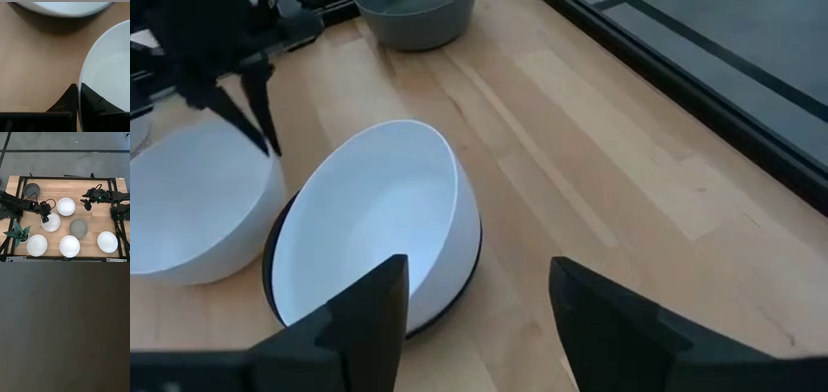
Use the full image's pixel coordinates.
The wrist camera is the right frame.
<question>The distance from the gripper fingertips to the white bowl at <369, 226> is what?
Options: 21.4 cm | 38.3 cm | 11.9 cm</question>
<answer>21.4 cm</answer>
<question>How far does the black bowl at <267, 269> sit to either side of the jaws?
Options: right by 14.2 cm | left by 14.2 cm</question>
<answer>left by 14.2 cm</answer>
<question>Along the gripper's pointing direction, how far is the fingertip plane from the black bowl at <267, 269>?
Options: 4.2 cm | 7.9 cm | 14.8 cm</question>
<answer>14.8 cm</answer>
